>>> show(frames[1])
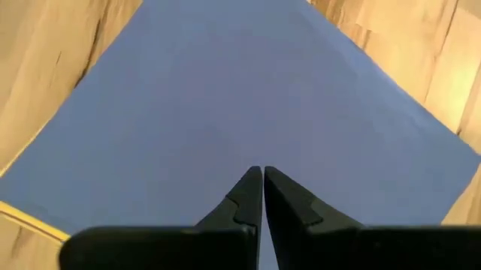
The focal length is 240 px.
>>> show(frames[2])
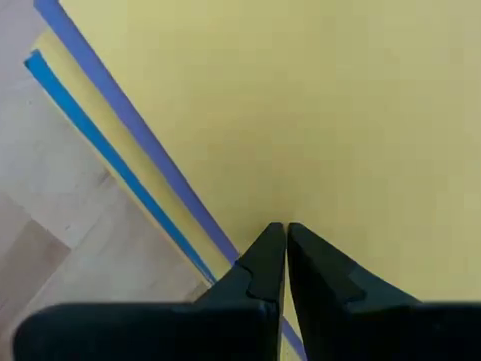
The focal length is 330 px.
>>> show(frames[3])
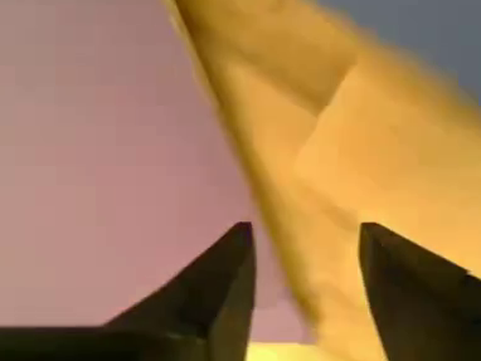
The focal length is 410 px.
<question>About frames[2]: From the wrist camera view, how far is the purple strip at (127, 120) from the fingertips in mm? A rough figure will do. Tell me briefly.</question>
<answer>72 millimeters.</answer>
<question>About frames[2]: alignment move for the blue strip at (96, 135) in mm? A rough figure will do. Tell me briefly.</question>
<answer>70 millimeters to the left and 31 millimeters up, roughly.</answer>
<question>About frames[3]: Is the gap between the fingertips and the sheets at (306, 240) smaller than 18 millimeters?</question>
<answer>no</answer>
